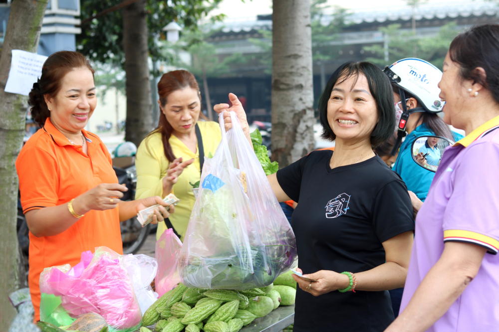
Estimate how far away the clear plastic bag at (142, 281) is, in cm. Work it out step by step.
Endpoints: (124, 255), (144, 312)
Physical span ≈ 27.9 cm
Span in pixels = √((144 − 124)² + (312 − 255)²) = 60 px
Focal length ≈ 420 px
Distance = focal length × physical span ÷ span in pixels = 420 × 27.9 ÷ 60 = 195.3 cm
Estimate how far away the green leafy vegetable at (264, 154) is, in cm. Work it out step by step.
Endpoints: (253, 131), (274, 173)
Physical span ≈ 26.4 cm
Span in pixels = √((274 − 253)² + (173 − 131)²) = 47 px
Distance = focal length × physical span ÷ span in pixels = 420 × 26.4 ÷ 47 = 235.9 cm
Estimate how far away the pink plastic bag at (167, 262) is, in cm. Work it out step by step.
Endpoints: (169, 228), (166, 292)
Physical span ≈ 31.1 cm
Span in pixels = √((169 − 166)² + (292 − 228)²) = 64 px
Distance = focal length × physical span ÷ span in pixels = 420 × 31.1 ÷ 64 = 204.1 cm
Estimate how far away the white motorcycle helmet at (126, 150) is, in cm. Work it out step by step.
Endpoints: (114, 150), (136, 150)
Physical span ≈ 33.5 cm
Span in pixels = 136 − 114 = 22 px
Distance = focal length × physical span ÷ span in pixels = 420 × 33.5 ÷ 22 = 639.5 cm
